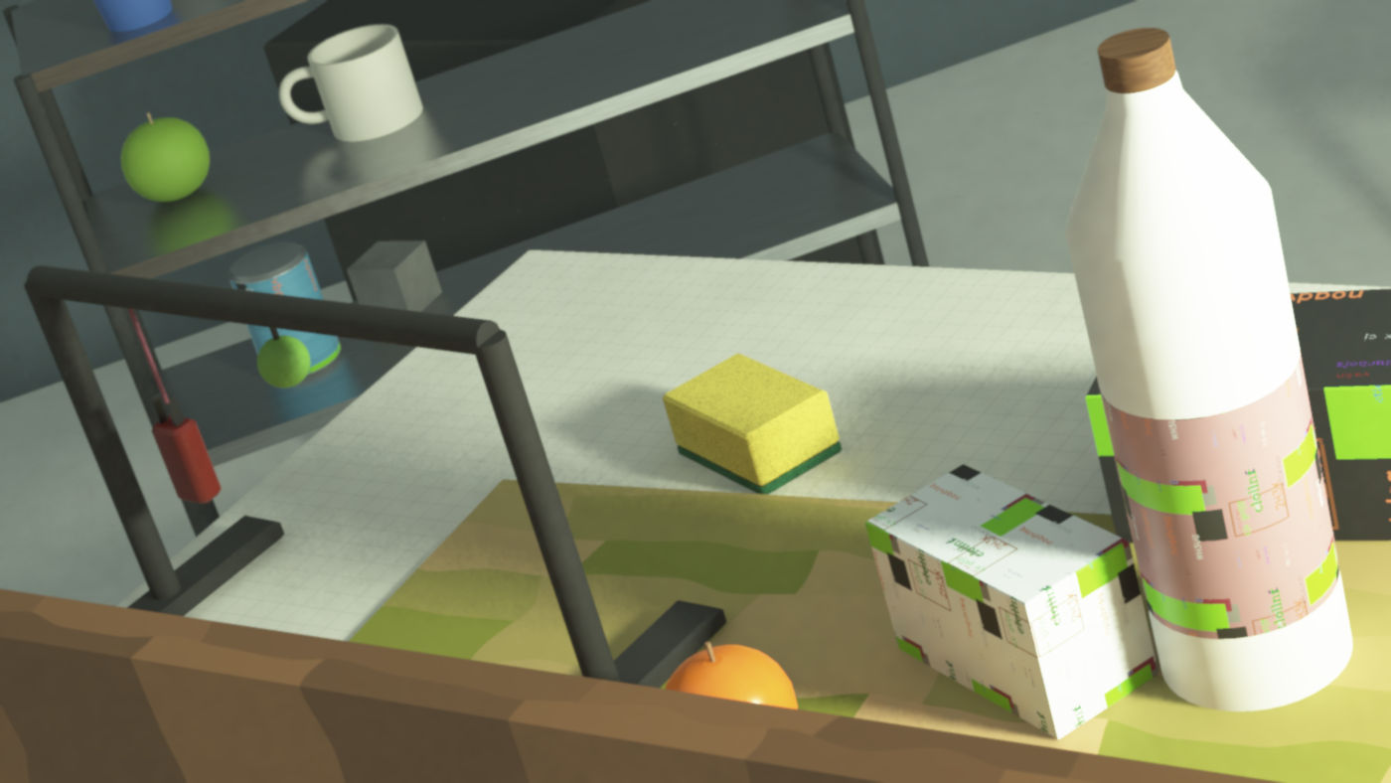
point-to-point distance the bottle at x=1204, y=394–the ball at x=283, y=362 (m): 0.47
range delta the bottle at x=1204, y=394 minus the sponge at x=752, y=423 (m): -0.35
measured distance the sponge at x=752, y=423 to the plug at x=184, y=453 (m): 0.31
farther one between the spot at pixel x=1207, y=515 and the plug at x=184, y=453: plug at x=184, y=453
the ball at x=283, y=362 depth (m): 1.42
